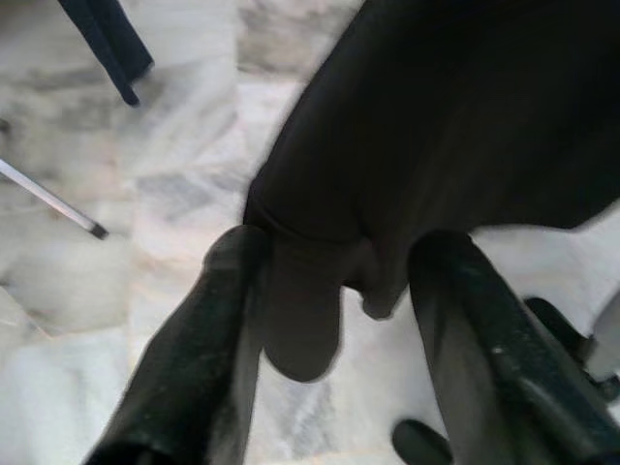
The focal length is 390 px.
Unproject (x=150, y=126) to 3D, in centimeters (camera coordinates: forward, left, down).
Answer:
(90.0, 37.9, -26.0)

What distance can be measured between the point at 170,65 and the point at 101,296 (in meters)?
0.581

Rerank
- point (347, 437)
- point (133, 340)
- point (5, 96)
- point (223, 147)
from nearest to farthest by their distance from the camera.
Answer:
point (347, 437), point (133, 340), point (223, 147), point (5, 96)

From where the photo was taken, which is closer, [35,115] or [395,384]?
[395,384]

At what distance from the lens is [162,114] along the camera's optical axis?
0.906 metres

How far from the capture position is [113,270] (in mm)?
795

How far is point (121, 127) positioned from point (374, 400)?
0.815 meters

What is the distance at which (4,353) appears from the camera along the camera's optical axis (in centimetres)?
76.7

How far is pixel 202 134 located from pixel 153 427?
888 mm

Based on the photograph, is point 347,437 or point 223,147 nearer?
point 347,437

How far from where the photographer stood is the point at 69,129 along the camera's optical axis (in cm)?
92.6

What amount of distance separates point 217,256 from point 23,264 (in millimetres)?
968

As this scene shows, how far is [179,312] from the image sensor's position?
66mm

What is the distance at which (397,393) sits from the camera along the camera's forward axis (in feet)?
2.097

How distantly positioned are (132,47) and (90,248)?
0.435m

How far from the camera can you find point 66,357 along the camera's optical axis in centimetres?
74.7

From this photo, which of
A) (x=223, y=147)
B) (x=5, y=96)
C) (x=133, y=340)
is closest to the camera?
(x=133, y=340)

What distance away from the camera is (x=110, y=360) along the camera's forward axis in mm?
731

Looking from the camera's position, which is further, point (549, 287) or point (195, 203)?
point (195, 203)

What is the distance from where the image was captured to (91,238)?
0.826m

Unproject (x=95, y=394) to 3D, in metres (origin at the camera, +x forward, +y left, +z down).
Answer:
(0.712, 0.403, 0.292)

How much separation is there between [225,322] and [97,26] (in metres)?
0.830

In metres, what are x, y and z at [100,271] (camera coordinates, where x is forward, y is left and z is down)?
(0.799, 0.442, 0.072)
